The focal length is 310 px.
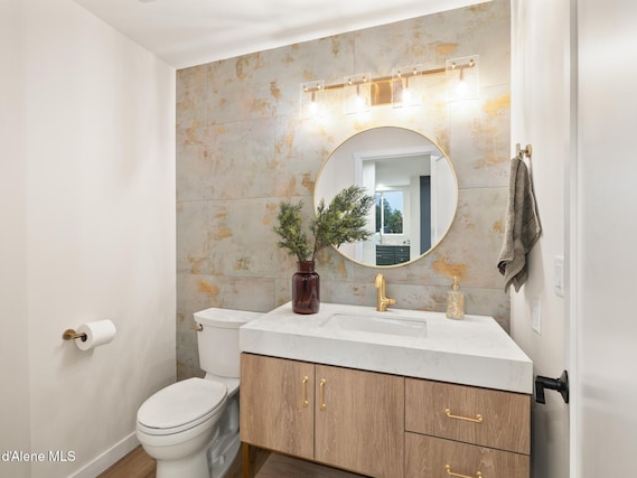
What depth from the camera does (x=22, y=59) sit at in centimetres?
142

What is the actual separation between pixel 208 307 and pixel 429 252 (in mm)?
1551

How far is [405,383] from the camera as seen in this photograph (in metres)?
1.16

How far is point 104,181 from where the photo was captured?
1.78 m

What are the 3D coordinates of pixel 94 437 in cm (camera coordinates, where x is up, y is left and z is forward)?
(-111, 126, 171)

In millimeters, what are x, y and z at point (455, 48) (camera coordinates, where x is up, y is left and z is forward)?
(1036, -742, 1665)

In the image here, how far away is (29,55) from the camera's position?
4.73 ft

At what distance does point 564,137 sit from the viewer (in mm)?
800

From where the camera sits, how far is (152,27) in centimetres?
184

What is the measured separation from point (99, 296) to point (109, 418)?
0.73 metres

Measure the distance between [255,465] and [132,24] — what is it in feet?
8.82

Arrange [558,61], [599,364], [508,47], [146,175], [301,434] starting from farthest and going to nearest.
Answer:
[146,175], [508,47], [301,434], [558,61], [599,364]

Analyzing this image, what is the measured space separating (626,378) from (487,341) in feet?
2.80

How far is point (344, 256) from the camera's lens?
1.87m

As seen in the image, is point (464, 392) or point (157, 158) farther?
point (157, 158)

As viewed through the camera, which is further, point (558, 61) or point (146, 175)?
point (146, 175)

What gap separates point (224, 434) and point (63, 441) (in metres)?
0.80

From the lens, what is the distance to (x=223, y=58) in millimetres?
2153

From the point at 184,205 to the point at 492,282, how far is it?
81.9 inches

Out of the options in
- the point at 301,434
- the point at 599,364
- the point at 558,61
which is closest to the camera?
the point at 599,364

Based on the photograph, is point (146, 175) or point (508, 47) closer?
point (508, 47)

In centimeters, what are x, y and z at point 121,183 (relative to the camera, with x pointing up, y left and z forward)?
(35, 122, 188)

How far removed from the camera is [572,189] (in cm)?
66
